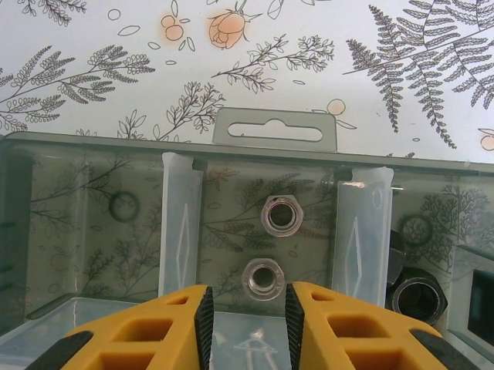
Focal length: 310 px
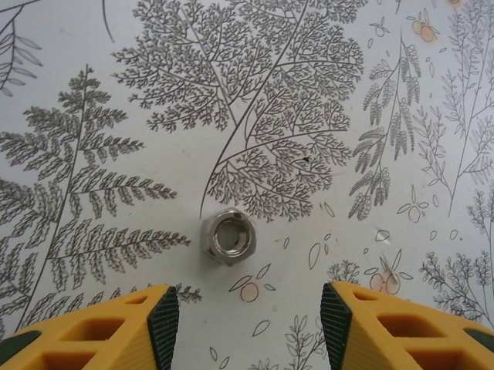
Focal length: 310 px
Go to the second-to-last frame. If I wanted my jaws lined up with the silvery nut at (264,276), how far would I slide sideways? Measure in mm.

8 mm to the right.

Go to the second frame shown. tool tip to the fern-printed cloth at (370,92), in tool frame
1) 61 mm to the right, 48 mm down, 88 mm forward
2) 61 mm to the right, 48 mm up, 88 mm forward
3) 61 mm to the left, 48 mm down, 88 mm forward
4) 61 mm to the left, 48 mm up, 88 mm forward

2) 61 mm to the right, 48 mm up, 88 mm forward

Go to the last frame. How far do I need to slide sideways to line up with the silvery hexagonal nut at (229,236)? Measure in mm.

7 mm to the left.

